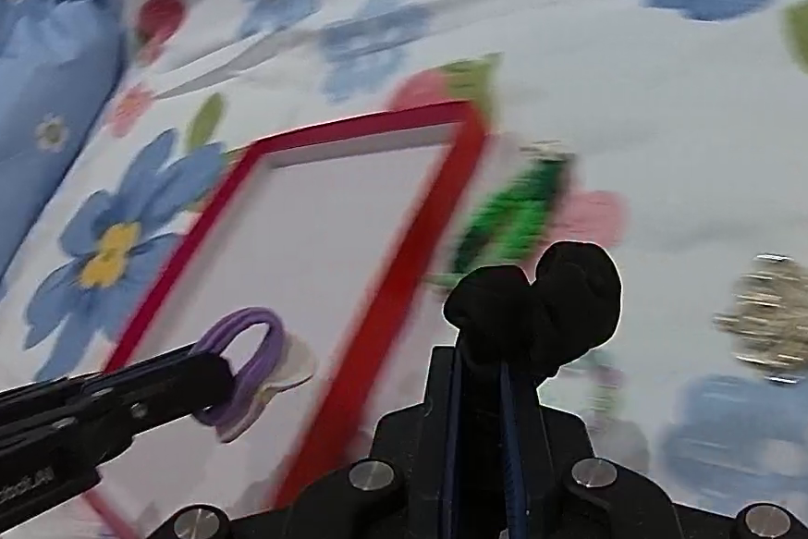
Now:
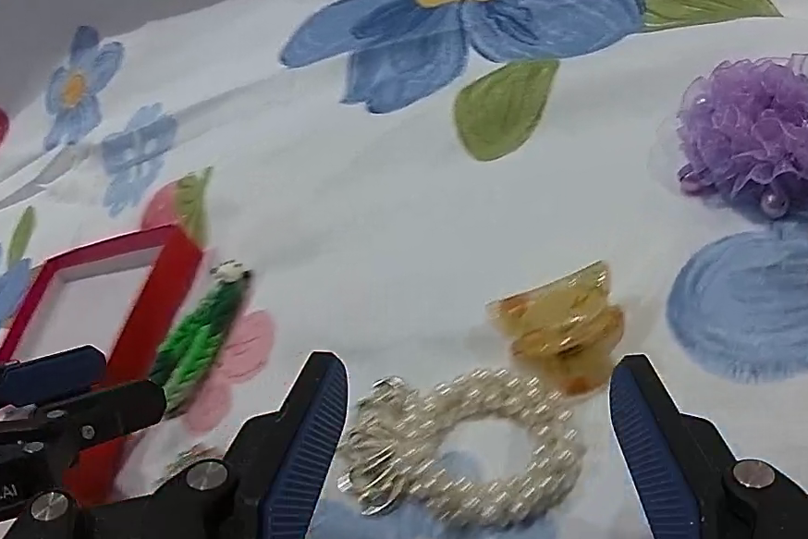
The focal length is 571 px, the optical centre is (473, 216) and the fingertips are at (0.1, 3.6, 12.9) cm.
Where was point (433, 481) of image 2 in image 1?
out of view
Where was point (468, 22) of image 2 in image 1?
out of view
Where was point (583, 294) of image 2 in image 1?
out of view
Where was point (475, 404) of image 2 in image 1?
out of view
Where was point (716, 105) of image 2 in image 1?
out of view
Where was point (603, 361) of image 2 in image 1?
out of view
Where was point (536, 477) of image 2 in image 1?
out of view
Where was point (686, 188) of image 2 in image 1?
out of view
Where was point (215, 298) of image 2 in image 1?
[538, 176]
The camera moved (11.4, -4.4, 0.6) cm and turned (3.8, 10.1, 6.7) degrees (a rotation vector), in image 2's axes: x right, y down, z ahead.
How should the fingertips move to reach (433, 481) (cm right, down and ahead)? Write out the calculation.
Same point in image 1: out of view, so can't triangulate
Depth: about 17.4 cm
Right of the camera: about -1.3 cm
Down from the camera: about 8.8 cm
Offset = (right, down, depth) - fingertips = (-1.3, 8.8, 17.4) - (0.1, 3.6, 12.9) = (-1.4, 5.2, 4.5) cm
Would closing now pinch that exact spot? no
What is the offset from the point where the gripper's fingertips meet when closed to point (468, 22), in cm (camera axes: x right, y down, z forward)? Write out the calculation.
Same point in image 1: out of view, so can't triangulate
Depth: about 34.4 cm
Right of the camera: about -0.3 cm
Down from the camera: about -12.2 cm
Offset = (right, down, depth) - fingertips = (-0.3, -12.2, 34.4) - (0.1, 3.6, 12.9) = (-0.4, -15.8, 21.5) cm
Would closing now pinch that exact spot? no
